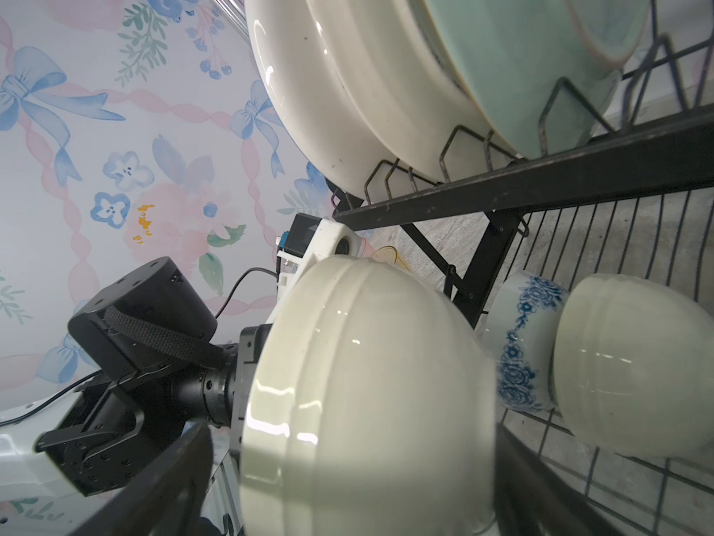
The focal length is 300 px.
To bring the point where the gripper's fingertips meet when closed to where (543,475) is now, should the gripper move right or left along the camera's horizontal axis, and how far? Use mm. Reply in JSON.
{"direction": "right", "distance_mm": 47}

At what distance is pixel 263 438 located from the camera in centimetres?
7.3

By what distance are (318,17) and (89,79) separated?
648 mm

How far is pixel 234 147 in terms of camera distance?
66.3cm

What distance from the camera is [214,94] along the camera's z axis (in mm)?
640

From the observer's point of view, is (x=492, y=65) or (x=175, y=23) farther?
(x=175, y=23)

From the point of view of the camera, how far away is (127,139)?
0.55m

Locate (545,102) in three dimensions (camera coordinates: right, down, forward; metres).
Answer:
(0.073, -0.060, 0.120)

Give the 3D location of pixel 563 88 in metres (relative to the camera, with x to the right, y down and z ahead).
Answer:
(0.081, -0.066, 0.121)

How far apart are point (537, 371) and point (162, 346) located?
0.836ft

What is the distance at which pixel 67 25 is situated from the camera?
1.660ft

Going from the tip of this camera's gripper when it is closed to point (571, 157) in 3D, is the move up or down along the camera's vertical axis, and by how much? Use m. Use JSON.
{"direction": "up", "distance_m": 0.086}

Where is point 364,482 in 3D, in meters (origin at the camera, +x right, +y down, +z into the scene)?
(0.002, 0.045, 0.067)

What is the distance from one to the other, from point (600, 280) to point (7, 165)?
2.571 feet

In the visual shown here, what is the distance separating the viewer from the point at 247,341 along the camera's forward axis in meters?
0.17

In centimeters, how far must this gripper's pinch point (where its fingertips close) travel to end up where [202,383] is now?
15.6

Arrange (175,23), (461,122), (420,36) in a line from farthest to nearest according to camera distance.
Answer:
1. (175,23)
2. (461,122)
3. (420,36)

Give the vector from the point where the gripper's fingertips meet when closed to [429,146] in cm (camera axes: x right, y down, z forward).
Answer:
(4.1, -10.9, 6.2)

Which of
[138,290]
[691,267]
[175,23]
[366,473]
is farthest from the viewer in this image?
[175,23]

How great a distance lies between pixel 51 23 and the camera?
0.49m

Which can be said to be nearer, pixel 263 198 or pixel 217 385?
pixel 217 385

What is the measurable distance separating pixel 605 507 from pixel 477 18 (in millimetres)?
306

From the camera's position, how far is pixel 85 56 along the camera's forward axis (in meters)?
0.52

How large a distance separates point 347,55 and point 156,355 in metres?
0.20

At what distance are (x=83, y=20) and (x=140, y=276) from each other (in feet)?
2.07

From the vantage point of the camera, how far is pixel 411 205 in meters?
0.18

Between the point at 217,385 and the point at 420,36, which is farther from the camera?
the point at 217,385
